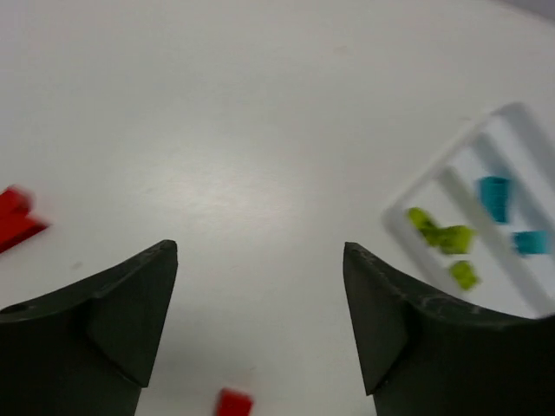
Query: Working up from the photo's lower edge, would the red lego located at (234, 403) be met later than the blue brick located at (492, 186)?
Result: no
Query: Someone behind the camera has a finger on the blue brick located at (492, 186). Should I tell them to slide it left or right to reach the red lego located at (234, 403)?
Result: left
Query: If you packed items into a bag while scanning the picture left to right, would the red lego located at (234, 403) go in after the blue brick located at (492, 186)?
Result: no
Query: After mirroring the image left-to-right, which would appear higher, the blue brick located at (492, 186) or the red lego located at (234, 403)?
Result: the blue brick
